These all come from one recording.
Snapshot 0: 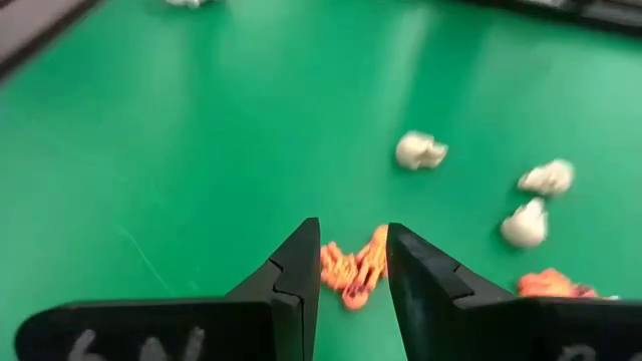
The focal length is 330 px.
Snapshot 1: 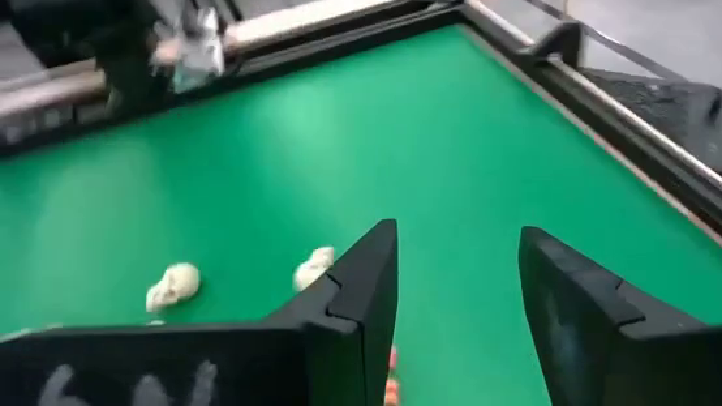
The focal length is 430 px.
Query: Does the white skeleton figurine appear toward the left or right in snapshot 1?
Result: Left
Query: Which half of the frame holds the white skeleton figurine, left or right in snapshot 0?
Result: Right
